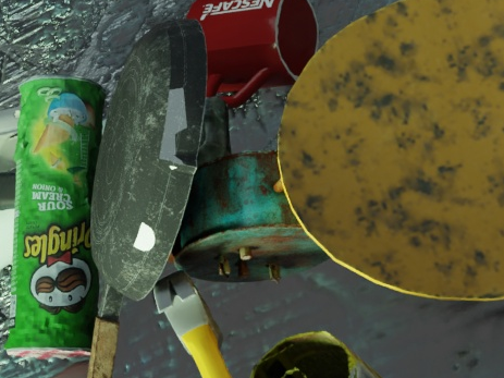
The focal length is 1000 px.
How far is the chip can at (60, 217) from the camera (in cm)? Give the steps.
Edges: (62, 77), (50, 359)
Physical span across the line of sight ≈ 22.5 cm
Span in the image = sqrt((62 - 50)^2 + (359 - 77)^2) = 282 px
Distance = focal length * physical span / span in the image = 1000 * 22.5 / 282 = 79.8 cm
